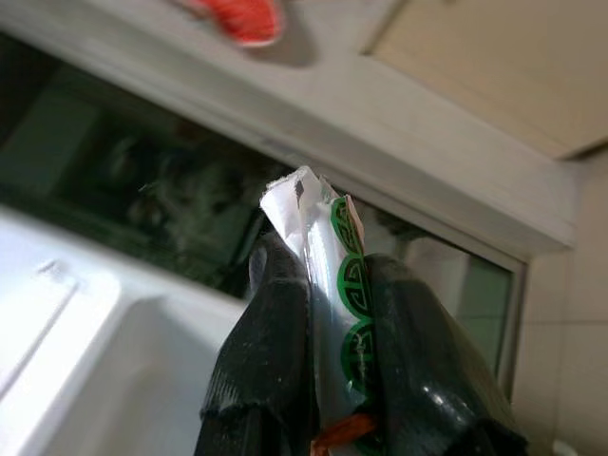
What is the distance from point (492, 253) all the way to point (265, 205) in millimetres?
1094

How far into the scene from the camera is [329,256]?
7.7 cm

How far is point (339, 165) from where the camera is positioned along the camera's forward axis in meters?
0.922

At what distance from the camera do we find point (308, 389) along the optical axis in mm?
61

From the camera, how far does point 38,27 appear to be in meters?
0.931

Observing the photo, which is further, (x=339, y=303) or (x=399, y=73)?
(x=399, y=73)

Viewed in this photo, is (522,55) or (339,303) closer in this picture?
(339,303)

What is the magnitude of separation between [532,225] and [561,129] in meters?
0.245

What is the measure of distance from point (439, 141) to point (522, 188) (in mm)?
244

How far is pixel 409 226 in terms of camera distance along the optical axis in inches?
40.99

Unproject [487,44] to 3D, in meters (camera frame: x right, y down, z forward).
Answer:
(0.389, -0.393, 0.818)

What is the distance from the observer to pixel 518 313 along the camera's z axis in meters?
1.033

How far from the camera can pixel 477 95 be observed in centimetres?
92.0

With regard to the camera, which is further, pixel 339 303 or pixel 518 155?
pixel 518 155

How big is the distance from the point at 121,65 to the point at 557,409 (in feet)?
4.188

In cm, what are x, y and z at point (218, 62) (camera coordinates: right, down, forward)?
(-18.5, -35.5, 82.5)

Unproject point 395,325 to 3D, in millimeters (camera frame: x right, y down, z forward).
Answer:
(15, 16, 63)

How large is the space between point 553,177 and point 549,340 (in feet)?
1.306

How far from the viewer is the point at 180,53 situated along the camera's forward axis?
844 mm

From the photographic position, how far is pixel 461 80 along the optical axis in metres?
0.906
